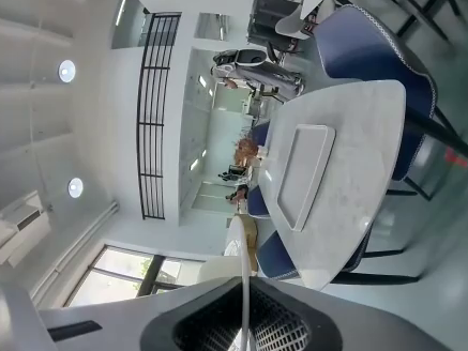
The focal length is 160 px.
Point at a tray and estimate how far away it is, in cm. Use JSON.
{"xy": [312, 140], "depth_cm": 55.5}
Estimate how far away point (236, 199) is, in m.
5.987
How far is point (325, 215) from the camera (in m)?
0.455
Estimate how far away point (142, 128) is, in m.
3.797
